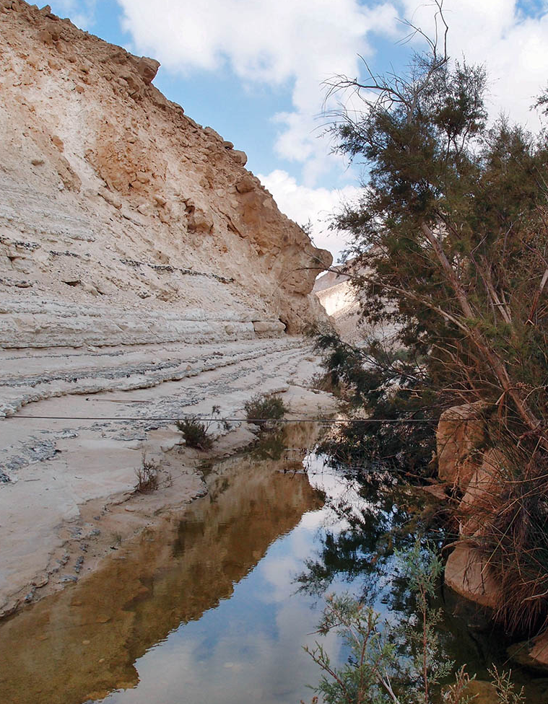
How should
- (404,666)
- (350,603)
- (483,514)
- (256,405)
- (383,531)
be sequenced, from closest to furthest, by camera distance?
1. (350,603)
2. (404,666)
3. (483,514)
4. (383,531)
5. (256,405)

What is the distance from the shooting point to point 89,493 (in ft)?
22.0

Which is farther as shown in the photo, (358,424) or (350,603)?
(358,424)

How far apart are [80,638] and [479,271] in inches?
187

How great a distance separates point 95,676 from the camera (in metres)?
3.76

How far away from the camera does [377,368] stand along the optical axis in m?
9.88

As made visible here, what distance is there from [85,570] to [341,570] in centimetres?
245

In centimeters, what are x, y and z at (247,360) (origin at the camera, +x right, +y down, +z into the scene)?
(-93, 29, 2098)

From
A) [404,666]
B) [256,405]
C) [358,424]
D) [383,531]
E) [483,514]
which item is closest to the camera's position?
[404,666]

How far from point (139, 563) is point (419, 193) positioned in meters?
5.41

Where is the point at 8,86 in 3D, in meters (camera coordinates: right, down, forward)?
(-10.58, -10.60, 23.90)

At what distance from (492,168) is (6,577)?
9421 mm

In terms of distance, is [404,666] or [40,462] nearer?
[404,666]

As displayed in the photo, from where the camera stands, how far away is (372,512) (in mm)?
7855

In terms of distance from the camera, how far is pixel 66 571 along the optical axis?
16.8 feet

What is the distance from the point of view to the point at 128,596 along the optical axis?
4883 millimetres

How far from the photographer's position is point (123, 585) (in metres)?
5.07

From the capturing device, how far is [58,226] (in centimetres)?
2025

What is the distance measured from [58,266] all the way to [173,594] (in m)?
15.6

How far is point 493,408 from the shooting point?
5506mm

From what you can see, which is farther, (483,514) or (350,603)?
(483,514)

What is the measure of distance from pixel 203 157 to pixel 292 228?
7.36m

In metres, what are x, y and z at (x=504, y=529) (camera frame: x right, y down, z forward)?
(1.84, 1.42, 4.59)
